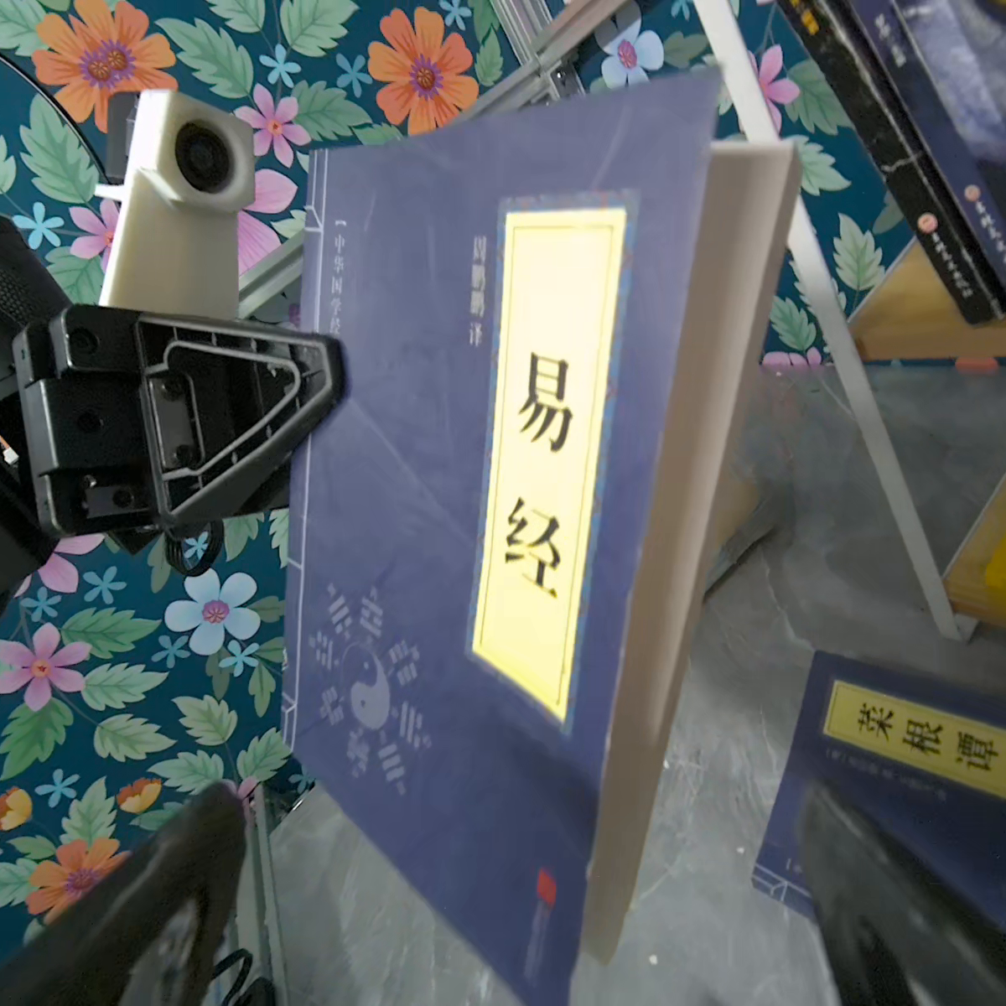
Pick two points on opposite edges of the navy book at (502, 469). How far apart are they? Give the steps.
Real span ≈ 18.8 cm
Edges: (424, 899), (569, 101)
Span in the image = √((569 - 424)² + (899 - 101)²) = 811 px
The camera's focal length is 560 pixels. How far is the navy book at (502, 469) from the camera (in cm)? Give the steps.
Distance = focal length × real span / span in the image = 560 × 18.8 / 811 = 13.0 cm
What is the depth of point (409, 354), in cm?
14.4
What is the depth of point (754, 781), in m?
0.350
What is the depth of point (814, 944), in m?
0.281
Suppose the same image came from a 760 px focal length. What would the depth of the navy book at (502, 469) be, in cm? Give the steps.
Distance = focal length × real span / span in the image = 760 × 18.8 / 811 = 17.6 cm
